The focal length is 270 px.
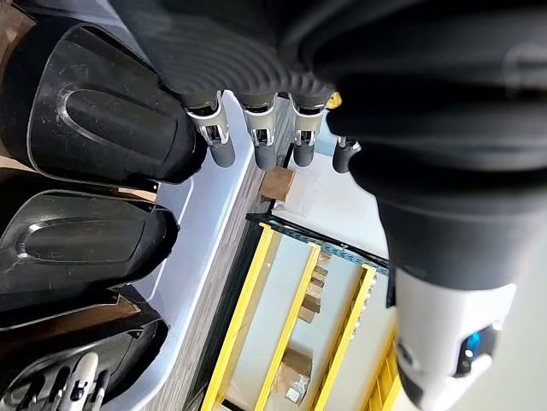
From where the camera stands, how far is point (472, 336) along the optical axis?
0.060 metres

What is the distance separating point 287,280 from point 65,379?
1192 millimetres

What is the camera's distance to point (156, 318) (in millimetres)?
410

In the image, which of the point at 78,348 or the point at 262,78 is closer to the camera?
the point at 262,78

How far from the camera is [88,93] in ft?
0.791

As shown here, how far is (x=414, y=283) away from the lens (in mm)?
63

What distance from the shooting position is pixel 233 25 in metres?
0.063

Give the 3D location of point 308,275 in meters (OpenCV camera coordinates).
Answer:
(0.154, 0.282, 1.384)

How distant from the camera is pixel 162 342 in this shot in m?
0.431

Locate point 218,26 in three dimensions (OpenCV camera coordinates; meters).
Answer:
(-0.015, -0.046, 0.064)

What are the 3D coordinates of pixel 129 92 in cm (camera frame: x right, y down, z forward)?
(-15.5, -13.3, 27.8)

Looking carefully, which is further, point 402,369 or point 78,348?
point 78,348

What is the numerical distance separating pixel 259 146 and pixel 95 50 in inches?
7.07

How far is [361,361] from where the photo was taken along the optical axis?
138.5 centimetres

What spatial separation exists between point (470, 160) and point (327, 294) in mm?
1451

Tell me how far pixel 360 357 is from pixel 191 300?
1223mm

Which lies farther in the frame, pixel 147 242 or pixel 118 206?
pixel 147 242

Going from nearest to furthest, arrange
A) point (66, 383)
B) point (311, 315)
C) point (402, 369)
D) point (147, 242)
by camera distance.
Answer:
point (402, 369)
point (66, 383)
point (147, 242)
point (311, 315)

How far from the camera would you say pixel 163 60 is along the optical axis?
82mm

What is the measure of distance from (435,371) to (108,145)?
0.328 meters

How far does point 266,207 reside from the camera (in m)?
1.492

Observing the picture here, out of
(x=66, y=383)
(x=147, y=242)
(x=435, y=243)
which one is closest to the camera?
(x=435, y=243)

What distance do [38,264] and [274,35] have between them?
314mm
